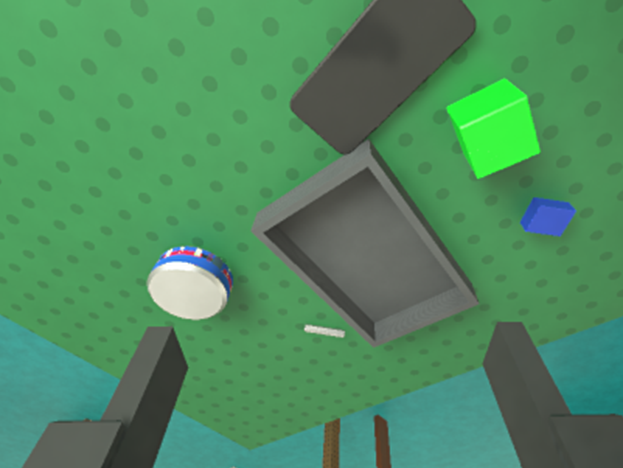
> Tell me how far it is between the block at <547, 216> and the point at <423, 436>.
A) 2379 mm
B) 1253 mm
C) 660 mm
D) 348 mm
A)
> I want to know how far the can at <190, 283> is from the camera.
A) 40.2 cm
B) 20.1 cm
A)
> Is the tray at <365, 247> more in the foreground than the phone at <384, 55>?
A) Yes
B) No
B)
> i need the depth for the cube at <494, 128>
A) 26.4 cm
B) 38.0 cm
A)
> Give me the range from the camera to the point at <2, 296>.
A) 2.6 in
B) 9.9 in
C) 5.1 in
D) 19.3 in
D)
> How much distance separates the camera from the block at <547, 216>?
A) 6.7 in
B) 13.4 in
B)
